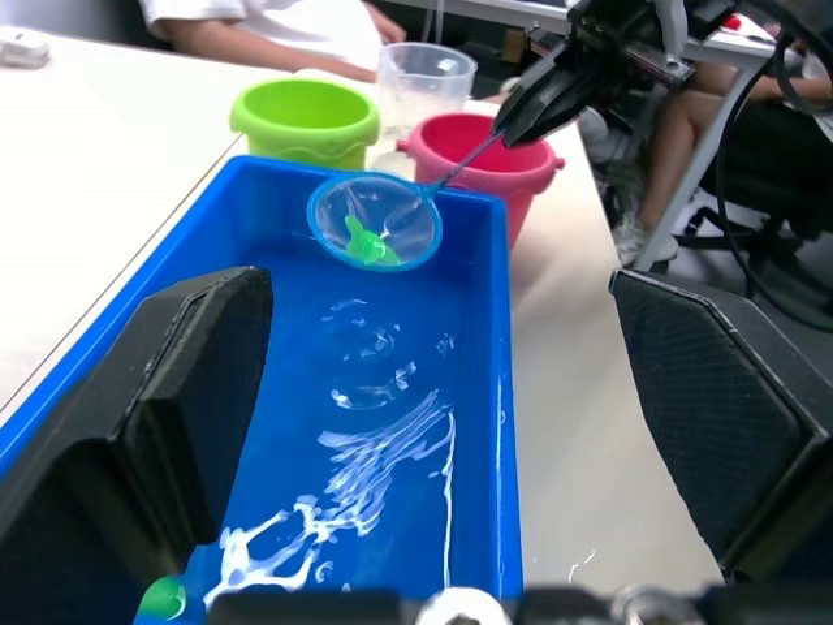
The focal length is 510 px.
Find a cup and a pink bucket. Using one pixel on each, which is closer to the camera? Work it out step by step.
Cup: pixel (276, 129), depth: about 35.0 cm
Pink bucket: pixel (516, 175), depth: about 29.7 cm
Depths: 29.7 < 35.0
Answer: pink bucket
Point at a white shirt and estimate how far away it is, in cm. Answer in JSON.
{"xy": [336, 29], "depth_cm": 88.8}
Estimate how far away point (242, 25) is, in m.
0.851
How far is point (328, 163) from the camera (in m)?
0.359
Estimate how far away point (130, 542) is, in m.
0.060
